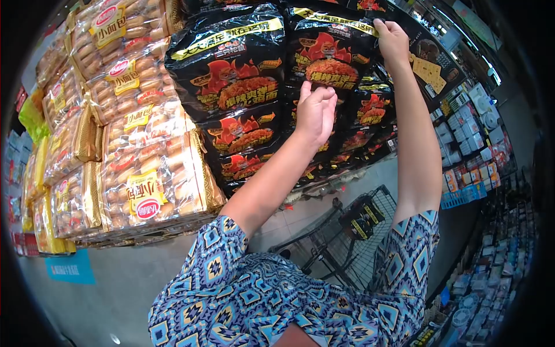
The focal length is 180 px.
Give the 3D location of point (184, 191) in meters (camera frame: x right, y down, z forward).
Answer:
(-0.197, 0.039, 0.349)

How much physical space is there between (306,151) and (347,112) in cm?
26.7

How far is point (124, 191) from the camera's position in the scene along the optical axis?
1.007 ft

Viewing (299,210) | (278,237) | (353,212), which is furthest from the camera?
(299,210)

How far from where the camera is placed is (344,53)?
272 mm

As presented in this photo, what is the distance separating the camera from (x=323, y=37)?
25.3cm

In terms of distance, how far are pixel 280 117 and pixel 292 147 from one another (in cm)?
14.3

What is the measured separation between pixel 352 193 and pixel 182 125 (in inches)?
70.24

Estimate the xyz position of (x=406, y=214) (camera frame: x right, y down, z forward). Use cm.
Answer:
(21.6, 6.8, 22.9)

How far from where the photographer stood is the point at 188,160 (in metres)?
0.358

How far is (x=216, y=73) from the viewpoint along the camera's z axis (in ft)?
0.782

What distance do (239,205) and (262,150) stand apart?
18.8 cm

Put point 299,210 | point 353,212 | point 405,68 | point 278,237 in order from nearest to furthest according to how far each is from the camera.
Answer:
1. point 405,68
2. point 353,212
3. point 278,237
4. point 299,210

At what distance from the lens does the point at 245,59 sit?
9.22 inches

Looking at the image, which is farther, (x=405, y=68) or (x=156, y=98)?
(x=156, y=98)

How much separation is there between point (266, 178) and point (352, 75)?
291mm

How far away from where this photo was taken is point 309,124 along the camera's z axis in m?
0.290

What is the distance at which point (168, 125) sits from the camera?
0.411 meters

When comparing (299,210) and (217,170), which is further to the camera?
(299,210)

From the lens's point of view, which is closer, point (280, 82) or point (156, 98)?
point (280, 82)

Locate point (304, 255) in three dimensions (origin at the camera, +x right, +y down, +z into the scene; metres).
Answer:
(0.265, 0.756, 1.501)

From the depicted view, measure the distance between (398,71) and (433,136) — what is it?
5.16 inches

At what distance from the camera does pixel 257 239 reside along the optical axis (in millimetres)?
1398
